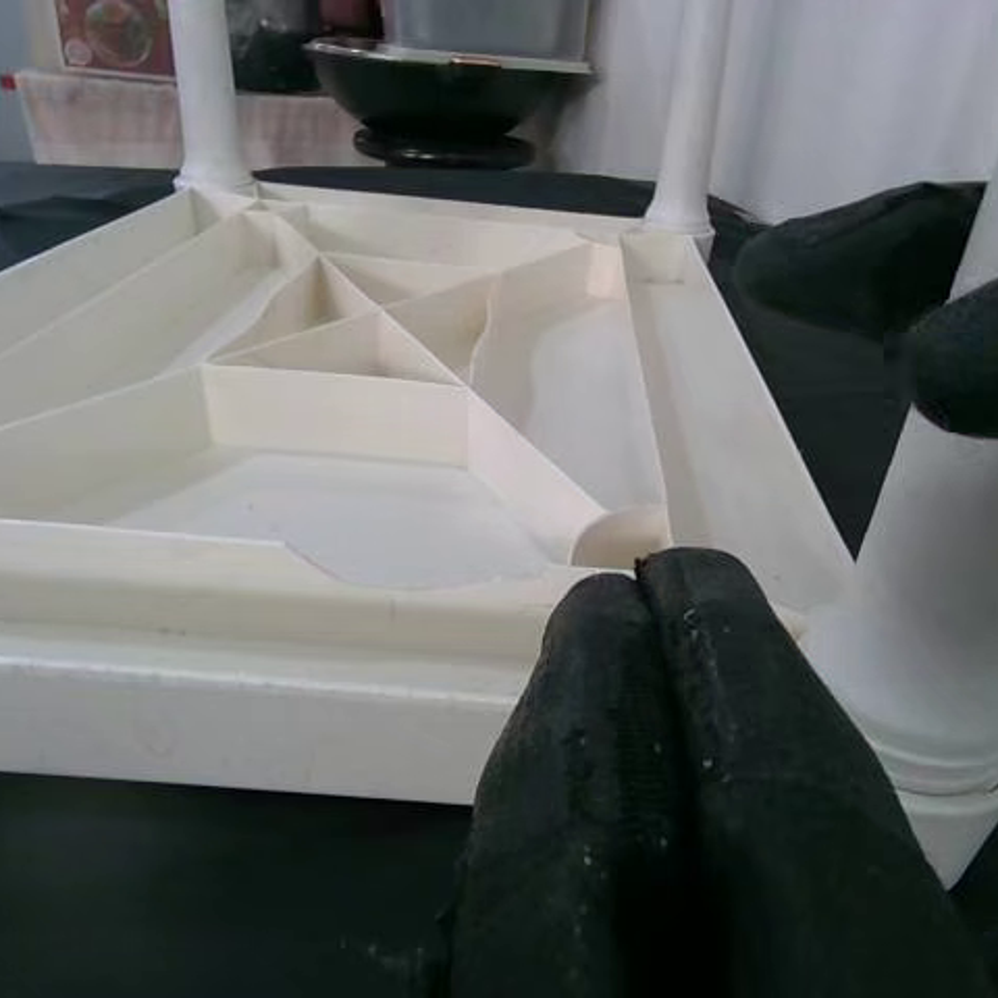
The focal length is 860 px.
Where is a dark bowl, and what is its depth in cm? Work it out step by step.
Location: (414, 94)
Endpoints: (321, 79), (537, 107)
Size in pixels = sqrt((537 - 321)^2 + (107 - 79)^2) = 218 px
Real size: about 22.9 cm
Depth = focal length * real size / size in pixels = 860 * 22.9 / 218 = 90.3 cm
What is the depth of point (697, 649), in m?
0.072
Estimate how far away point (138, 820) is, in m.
0.177
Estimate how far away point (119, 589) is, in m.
0.171
